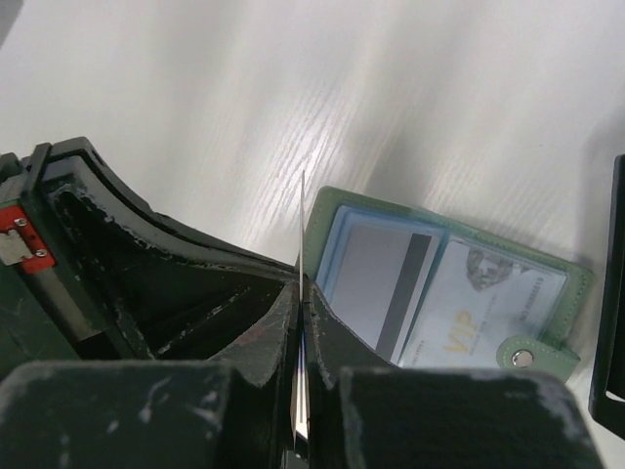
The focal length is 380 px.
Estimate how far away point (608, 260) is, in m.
0.17
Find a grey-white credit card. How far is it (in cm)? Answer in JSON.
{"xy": [486, 297], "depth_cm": 21.1}
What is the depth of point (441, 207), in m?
0.22
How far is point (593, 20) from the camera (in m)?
0.18
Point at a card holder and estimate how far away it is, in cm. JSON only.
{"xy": [437, 292], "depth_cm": 22.1}
